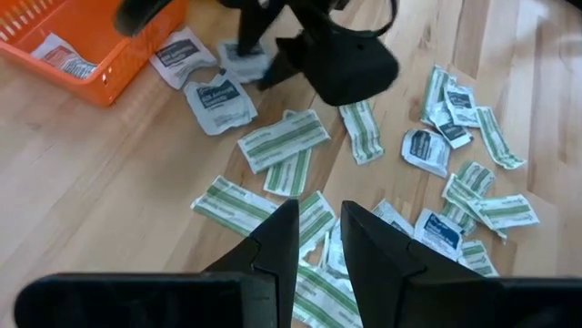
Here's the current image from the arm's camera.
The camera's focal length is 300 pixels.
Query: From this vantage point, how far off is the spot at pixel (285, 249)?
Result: 0.070 meters
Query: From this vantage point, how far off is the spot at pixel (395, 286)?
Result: 0.062 meters
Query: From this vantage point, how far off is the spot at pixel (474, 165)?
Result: 0.323 meters
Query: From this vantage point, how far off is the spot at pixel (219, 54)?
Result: 0.286 meters
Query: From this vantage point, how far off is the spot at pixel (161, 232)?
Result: 0.219 meters
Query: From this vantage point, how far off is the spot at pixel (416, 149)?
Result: 0.308 meters
